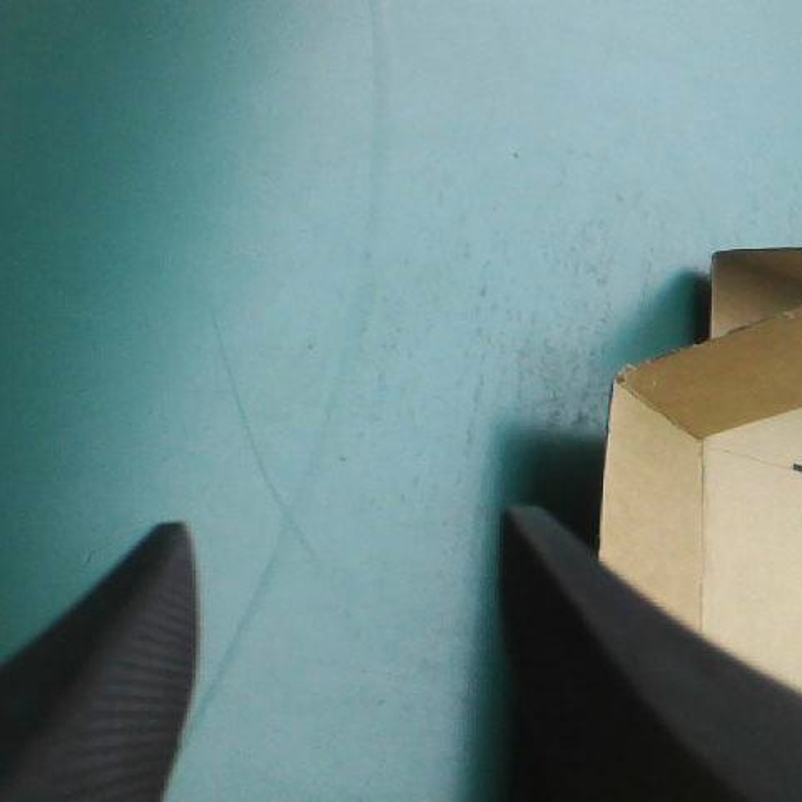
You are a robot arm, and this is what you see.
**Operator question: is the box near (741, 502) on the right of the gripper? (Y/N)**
Y.

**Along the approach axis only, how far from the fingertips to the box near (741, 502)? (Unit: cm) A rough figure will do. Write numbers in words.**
Twenty-seven centimetres.

